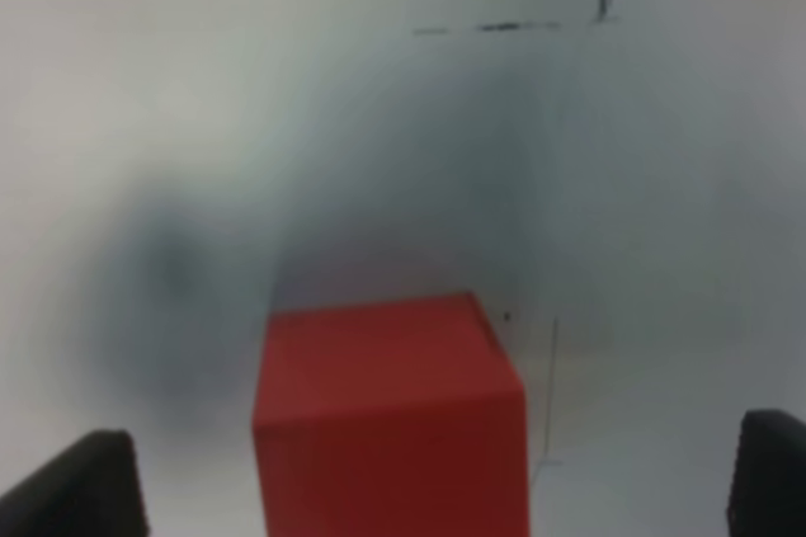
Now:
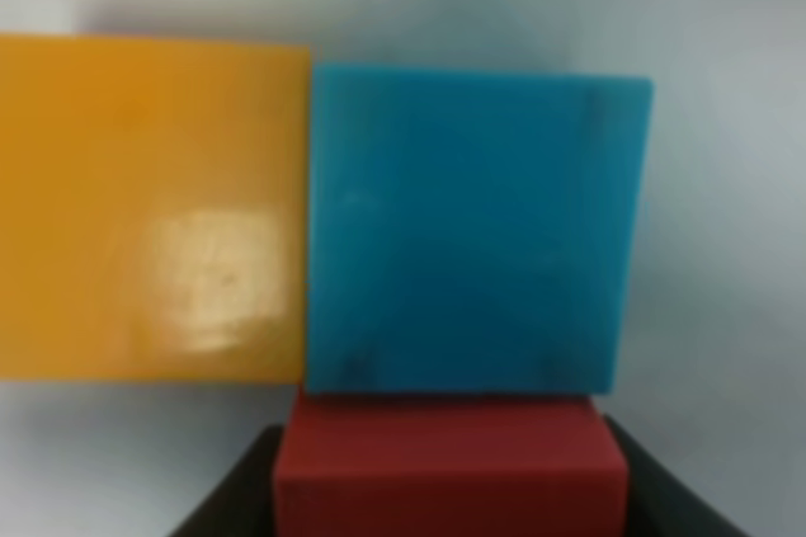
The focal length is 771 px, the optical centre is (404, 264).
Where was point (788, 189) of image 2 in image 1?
out of view
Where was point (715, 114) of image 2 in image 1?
out of view
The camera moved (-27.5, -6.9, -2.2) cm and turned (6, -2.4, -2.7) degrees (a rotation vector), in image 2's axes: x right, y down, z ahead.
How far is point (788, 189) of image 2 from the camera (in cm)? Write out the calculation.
Match in image 1: out of view, so can't triangulate
Depth ≈ 13.4 cm
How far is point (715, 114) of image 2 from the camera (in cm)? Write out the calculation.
Match in image 1: out of view, so can't triangulate
Depth ≈ 13.1 cm
